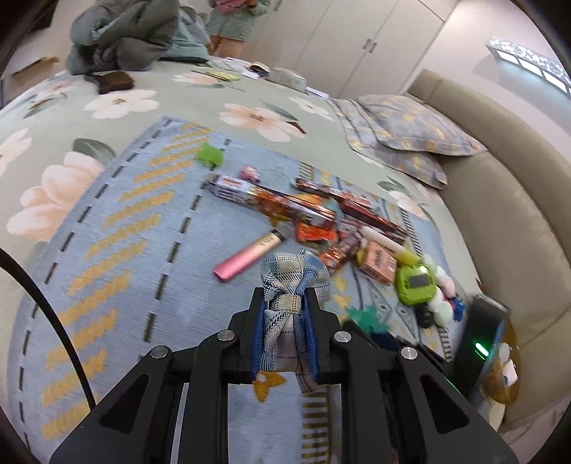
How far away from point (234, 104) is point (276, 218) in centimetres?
39.4

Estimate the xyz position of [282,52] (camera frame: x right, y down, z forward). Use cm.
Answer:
(-0.5, -158.0, 136.9)

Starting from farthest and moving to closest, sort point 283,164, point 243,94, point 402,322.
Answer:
1. point 243,94
2. point 283,164
3. point 402,322

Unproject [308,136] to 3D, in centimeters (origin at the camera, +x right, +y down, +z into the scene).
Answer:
(6.5, -26.3, 52.0)

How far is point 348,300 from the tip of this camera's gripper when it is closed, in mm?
150

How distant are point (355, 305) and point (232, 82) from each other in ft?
2.590

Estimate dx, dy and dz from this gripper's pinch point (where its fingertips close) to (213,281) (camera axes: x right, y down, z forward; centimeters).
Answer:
(-6.6, 0.7, 7.0)

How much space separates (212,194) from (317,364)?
0.250 metres

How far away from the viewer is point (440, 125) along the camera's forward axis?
638 mm

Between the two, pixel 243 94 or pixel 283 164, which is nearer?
pixel 283 164

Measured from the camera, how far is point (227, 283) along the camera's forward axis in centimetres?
20.5

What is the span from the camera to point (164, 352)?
0.205 ft

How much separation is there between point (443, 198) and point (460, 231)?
168 mm

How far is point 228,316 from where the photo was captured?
0.185 m

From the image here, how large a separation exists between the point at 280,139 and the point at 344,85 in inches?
67.50

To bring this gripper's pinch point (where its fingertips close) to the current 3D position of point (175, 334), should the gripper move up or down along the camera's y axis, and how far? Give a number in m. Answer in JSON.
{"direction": "down", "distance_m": 0.046}

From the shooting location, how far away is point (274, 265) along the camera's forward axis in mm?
127

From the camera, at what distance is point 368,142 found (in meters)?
0.656

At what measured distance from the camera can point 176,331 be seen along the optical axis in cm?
15.7

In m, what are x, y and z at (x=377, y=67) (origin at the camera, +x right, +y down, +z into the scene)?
(0.842, -1.529, 1.388)

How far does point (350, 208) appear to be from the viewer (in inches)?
13.89

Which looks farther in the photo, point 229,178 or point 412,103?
point 412,103

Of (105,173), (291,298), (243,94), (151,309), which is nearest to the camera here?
(291,298)

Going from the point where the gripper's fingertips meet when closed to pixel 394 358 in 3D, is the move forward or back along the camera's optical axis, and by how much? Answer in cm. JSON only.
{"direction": "back", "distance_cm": 6.5}

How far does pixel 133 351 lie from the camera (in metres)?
0.128

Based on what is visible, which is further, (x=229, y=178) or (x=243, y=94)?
(x=243, y=94)

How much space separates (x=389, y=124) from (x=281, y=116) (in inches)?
16.67
